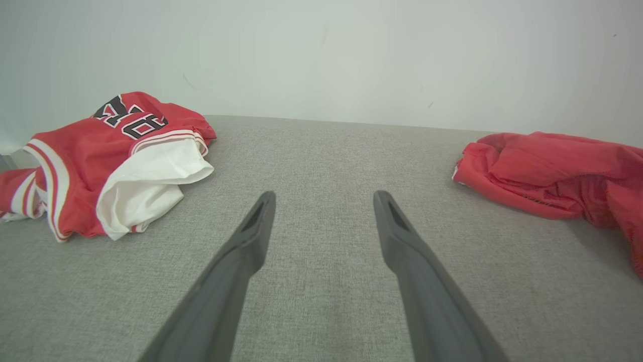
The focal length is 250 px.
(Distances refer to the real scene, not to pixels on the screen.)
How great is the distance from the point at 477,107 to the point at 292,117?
45.9 cm

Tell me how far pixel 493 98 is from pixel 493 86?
0.03 m

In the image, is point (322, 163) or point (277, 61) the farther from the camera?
point (277, 61)

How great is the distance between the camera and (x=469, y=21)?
1.606 ft

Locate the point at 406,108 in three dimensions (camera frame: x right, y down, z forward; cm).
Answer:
(20.8, -20.4, 59.2)

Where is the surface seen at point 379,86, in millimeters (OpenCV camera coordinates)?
(135, -248, 565)

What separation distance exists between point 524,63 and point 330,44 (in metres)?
0.45

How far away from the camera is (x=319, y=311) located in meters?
0.17

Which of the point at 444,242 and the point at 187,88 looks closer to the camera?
the point at 444,242

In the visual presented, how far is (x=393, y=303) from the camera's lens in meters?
0.17

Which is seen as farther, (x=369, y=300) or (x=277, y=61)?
(x=277, y=61)

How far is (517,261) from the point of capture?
0.20 meters

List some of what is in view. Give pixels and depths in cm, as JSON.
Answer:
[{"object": "garment", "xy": [552, 166], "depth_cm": 22.3}, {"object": "jersey", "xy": [100, 151], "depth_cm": 23.2}]

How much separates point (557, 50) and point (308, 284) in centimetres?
74.1

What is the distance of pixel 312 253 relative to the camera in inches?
7.78

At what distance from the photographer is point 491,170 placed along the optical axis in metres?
0.26

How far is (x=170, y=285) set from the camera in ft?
0.57

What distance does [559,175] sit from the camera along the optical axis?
0.725ft
